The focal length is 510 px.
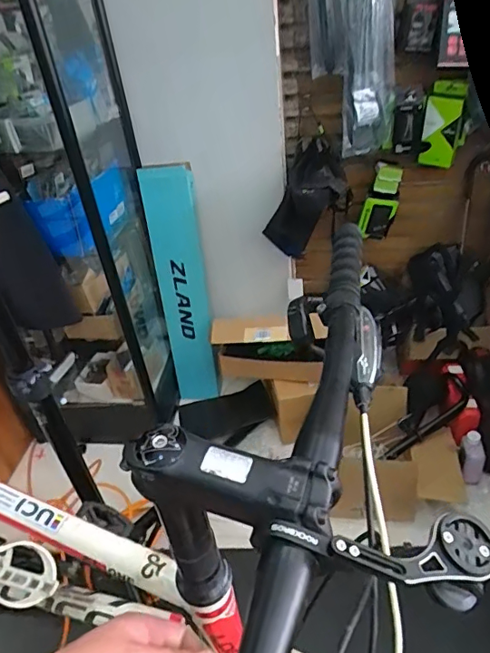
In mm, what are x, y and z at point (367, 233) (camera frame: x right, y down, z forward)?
(414, -315, 1714)

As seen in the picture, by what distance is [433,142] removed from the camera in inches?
62.16

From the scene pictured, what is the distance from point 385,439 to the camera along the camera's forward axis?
5.289 feet

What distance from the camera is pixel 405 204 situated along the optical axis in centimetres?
177.8

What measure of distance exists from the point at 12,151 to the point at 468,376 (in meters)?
1.542

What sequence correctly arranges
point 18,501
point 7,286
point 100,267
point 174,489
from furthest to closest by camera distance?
point 100,267 > point 7,286 > point 18,501 > point 174,489

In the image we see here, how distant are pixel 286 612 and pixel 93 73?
5.101 ft

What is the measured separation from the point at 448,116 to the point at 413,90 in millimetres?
135

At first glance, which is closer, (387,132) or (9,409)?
(387,132)

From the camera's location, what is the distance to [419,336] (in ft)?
5.740

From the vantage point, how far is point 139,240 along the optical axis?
1.755 metres

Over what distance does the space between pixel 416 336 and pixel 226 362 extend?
2.205ft

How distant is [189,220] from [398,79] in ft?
2.533

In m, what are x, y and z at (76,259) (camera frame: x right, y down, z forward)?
(-0.525, -0.208, 1.578)

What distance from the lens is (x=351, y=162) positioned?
1690 mm

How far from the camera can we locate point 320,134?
1622mm

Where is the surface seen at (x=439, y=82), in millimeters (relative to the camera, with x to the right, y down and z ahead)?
(567, -712, 1472)

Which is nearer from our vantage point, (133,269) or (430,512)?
(430,512)

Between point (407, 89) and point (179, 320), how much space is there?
1065mm

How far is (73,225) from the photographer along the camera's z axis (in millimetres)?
2143

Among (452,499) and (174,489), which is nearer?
(174,489)

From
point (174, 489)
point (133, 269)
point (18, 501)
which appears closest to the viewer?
point (174, 489)

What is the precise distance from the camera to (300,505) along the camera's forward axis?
0.278 metres
